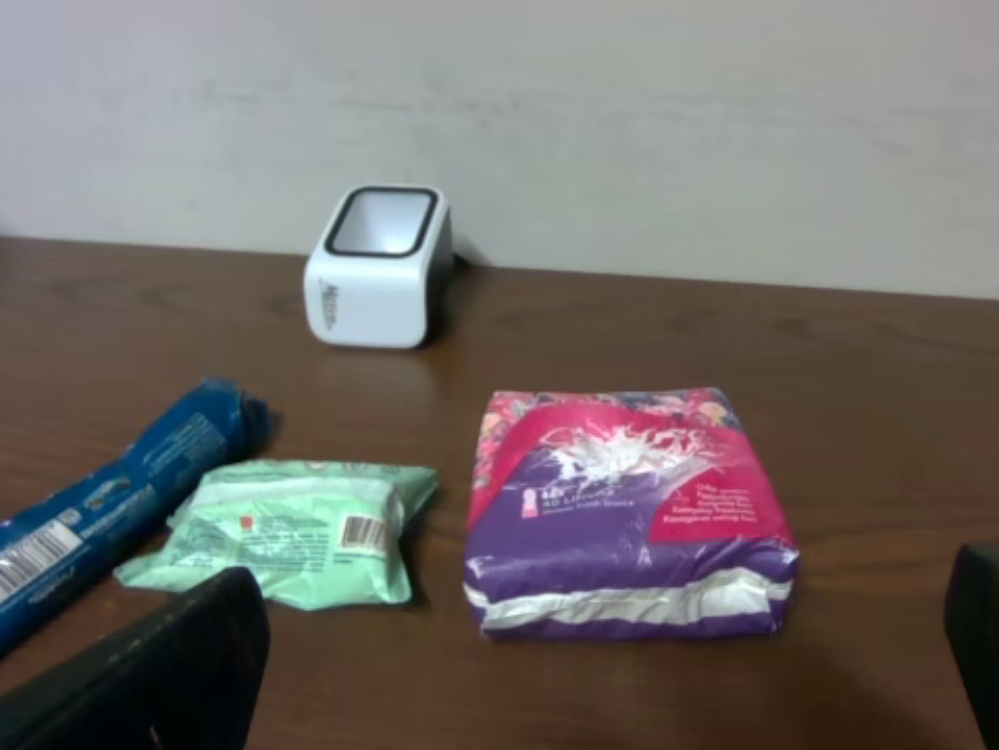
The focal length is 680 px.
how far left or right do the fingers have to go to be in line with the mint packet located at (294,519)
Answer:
Left: 13.3 centimeters
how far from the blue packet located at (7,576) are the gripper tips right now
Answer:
Around 30.3 centimeters
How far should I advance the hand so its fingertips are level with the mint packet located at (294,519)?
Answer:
Around 17.3 centimeters
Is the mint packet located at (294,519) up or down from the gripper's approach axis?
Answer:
Down
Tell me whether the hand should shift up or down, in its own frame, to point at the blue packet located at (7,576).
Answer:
Down
